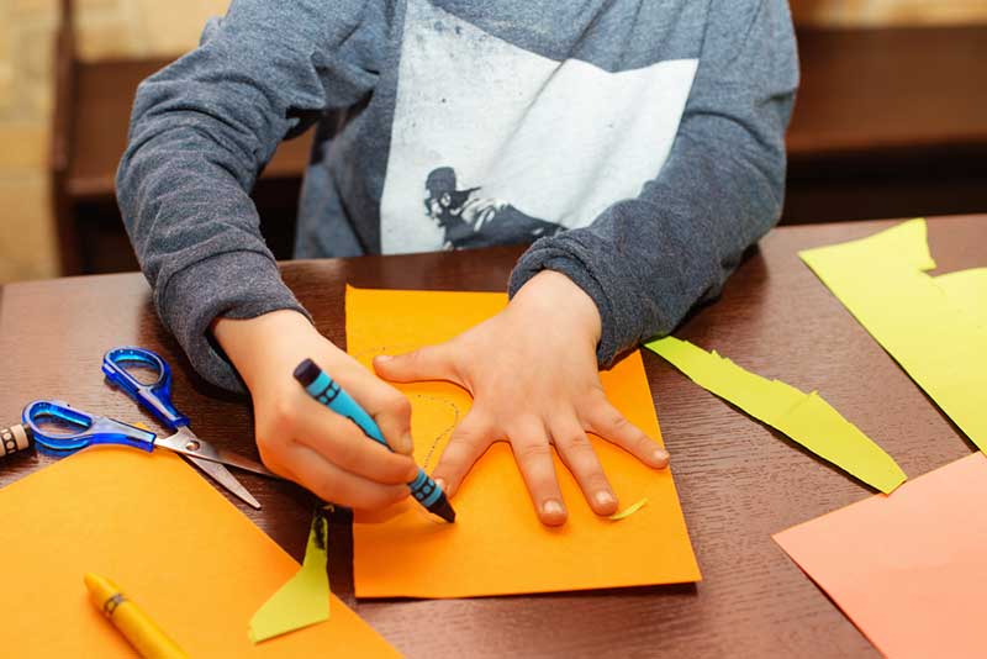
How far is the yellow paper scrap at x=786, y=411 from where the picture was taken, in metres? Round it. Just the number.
0.74
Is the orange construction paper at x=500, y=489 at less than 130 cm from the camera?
yes
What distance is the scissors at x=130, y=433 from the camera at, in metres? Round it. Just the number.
0.70
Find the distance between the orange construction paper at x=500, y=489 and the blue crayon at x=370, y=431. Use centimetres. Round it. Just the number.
8
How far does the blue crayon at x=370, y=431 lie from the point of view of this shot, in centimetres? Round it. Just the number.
64
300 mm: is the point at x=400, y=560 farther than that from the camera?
yes
